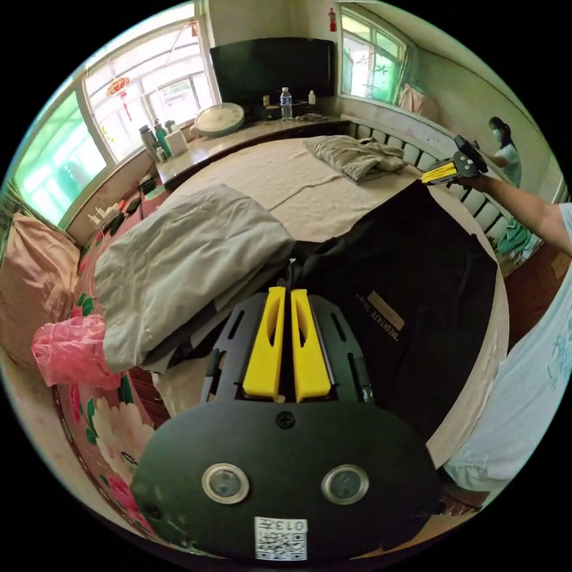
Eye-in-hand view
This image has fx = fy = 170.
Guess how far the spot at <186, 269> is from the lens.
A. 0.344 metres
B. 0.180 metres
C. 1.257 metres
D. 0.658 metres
B
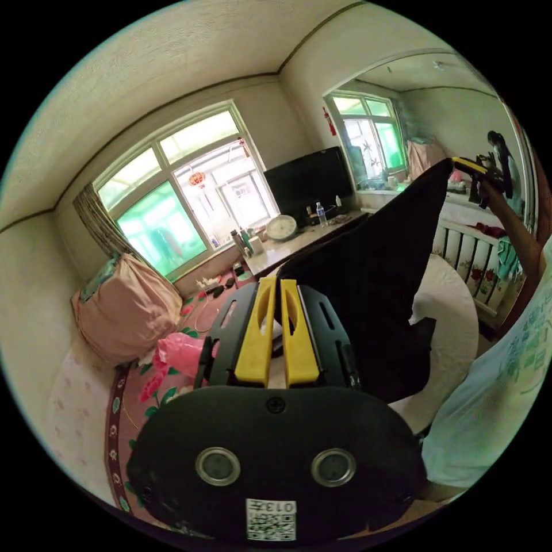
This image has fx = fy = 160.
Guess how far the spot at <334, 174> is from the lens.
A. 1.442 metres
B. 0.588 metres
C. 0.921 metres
A
